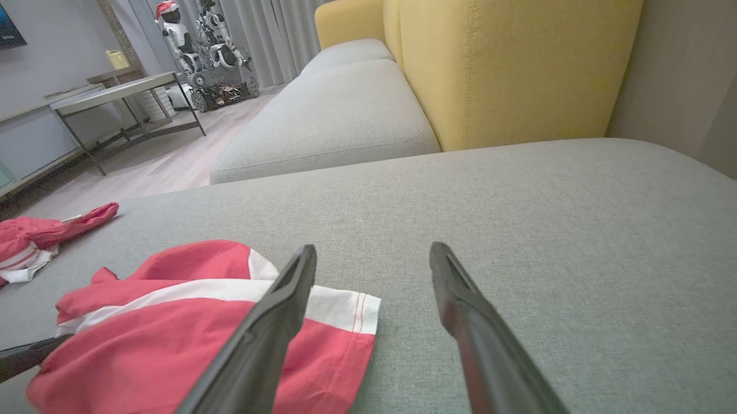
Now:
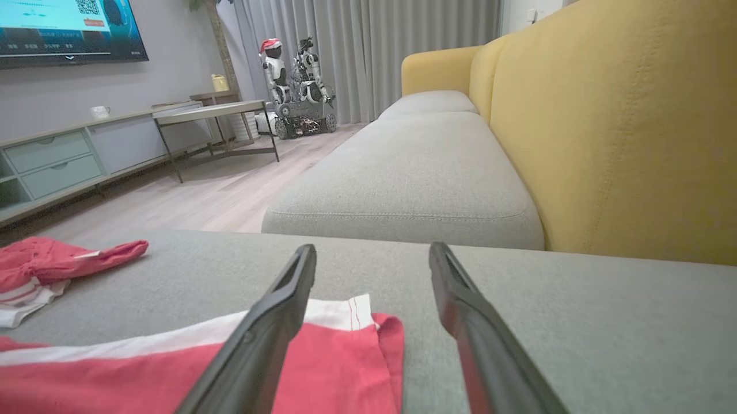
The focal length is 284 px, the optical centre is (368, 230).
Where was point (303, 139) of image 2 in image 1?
[226, 109]
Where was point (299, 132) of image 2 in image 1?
[220, 102]
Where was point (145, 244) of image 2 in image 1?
[116, 205]
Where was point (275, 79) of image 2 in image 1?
[180, 47]
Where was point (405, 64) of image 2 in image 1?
[318, 15]
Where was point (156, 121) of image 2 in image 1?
[58, 111]
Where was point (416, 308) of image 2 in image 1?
[336, 193]
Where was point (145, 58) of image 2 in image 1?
[21, 43]
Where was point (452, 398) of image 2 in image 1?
[356, 223]
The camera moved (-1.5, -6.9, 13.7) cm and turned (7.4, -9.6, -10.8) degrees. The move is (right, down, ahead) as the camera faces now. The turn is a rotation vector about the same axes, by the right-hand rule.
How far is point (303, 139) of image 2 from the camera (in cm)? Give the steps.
Match in image 1: (226, 109)
Lens distortion: small
Corrected for the turn = (226, 109) rotated by (-7.4, 9.6, 10.8) degrees = (305, 138)
Parallax in x = 305 - 303 = 2 px, too small to triangulate
Depth by eye: about 309.0 cm
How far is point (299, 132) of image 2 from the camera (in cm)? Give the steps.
Match in image 1: (220, 102)
Lens distortion: small
Corrected for the turn = (220, 102) rotated by (-7.4, 9.6, 10.8) degrees = (301, 132)
Parallax in x = 301 - 299 = 2 px, too small to triangulate
Depth by eye: about 323.1 cm
